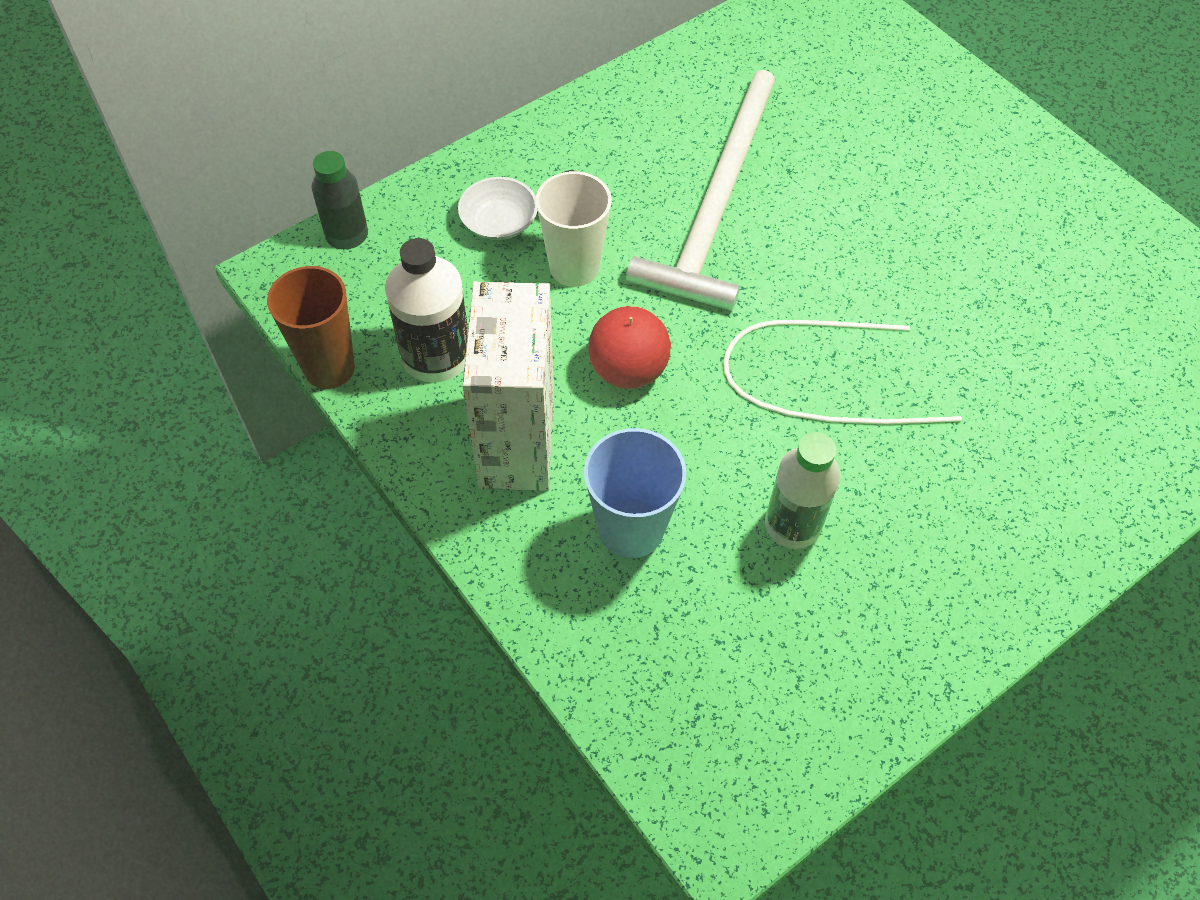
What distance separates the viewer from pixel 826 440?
3.194 ft

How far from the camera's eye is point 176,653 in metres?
1.678

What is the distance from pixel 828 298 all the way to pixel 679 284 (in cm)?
15.2

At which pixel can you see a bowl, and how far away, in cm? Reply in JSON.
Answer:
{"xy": [497, 208], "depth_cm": 126.2}

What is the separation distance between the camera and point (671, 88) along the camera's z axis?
53.56 inches

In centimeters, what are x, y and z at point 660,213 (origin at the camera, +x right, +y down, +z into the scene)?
(6.3, -24.7, 126.6)

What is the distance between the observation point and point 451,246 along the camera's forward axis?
48.84 inches

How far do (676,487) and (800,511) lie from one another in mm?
105

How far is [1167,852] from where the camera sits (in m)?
1.554

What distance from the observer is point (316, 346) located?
1.079 meters

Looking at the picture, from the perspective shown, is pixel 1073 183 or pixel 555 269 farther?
pixel 1073 183

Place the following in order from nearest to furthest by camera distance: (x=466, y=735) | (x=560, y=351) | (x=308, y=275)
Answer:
(x=308, y=275)
(x=560, y=351)
(x=466, y=735)

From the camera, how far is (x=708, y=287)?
1185 millimetres

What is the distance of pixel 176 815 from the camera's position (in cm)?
119.3

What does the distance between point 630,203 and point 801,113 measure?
23.3cm

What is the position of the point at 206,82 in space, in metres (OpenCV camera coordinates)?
(-0.415, -0.387, 1.278)

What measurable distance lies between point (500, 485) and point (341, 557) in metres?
0.734
